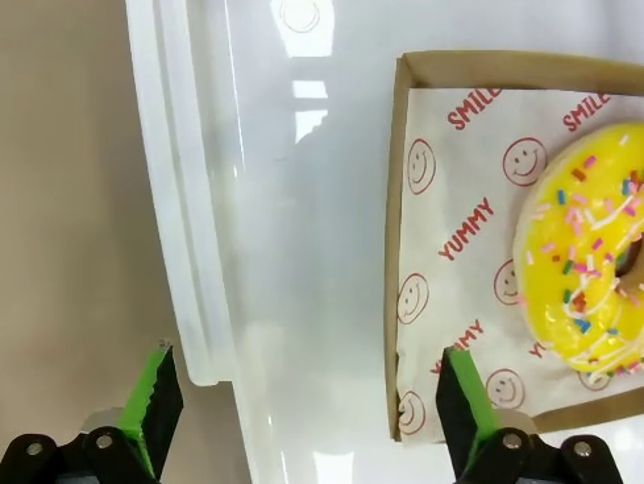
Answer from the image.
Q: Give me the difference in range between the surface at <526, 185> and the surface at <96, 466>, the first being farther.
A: 7.3 cm
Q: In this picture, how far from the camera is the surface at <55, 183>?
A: 17.5 cm
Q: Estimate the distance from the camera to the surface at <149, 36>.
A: 12.8 cm
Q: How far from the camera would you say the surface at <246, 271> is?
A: 17.2 cm
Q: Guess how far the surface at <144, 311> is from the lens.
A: 19.3 cm
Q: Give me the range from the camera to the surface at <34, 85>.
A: 16.1 cm
